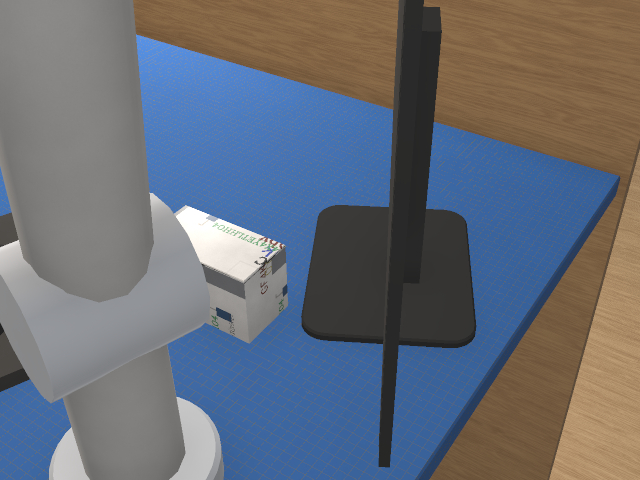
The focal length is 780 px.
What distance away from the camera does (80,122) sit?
37.4 cm

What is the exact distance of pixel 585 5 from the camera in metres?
0.90

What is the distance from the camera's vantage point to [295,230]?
0.90 metres

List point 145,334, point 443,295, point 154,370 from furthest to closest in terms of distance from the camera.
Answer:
point 443,295 > point 154,370 > point 145,334

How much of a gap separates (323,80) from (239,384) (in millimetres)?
597

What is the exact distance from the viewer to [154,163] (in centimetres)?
101.6

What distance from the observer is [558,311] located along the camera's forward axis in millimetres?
1146

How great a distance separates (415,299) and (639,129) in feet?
1.24

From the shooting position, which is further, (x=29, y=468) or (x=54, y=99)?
(x=29, y=468)

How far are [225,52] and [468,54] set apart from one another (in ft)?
1.40

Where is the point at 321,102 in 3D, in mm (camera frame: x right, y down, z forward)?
(2, -201, 1148)

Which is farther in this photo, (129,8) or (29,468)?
(29,468)

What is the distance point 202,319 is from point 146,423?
89 millimetres

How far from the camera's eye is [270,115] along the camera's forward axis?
3.665 feet

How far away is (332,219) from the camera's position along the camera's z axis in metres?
0.90

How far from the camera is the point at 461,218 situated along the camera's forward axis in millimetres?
895

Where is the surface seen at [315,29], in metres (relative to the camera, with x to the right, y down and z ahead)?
(-0.007, -0.304, 1.133)
